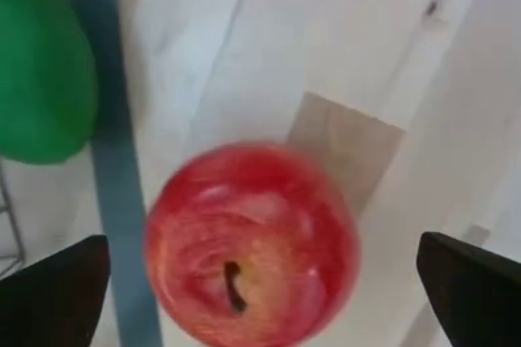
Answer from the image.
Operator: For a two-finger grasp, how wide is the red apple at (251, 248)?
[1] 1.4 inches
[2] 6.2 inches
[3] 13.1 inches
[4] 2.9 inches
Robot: 4
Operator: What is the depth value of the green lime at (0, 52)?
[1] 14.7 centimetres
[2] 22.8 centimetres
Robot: 1
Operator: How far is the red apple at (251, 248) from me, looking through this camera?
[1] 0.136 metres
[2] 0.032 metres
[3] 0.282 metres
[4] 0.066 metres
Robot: 1
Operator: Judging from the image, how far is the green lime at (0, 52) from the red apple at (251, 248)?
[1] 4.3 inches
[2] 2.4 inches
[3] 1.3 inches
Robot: 1
